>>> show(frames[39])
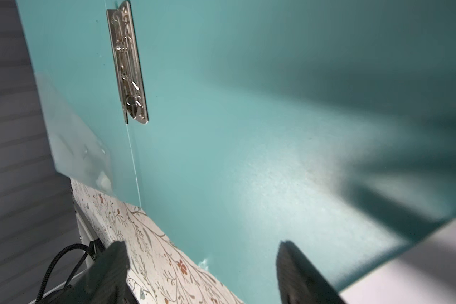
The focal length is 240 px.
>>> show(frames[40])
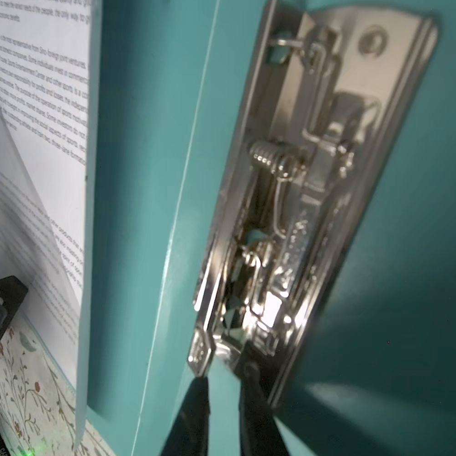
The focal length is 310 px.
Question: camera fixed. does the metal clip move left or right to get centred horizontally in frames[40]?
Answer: left

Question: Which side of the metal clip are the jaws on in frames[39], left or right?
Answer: right

